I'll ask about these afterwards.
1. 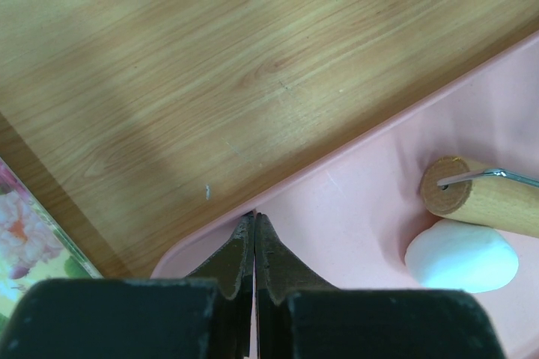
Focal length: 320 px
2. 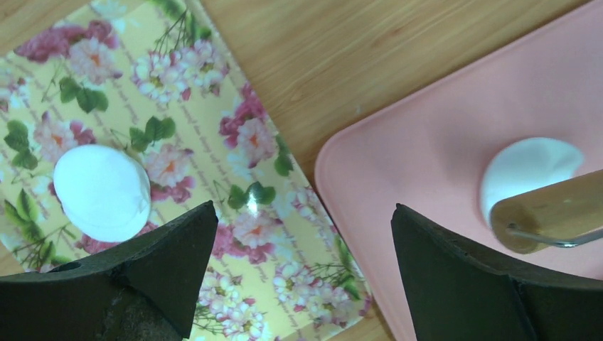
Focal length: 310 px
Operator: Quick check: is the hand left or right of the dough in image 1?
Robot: Left
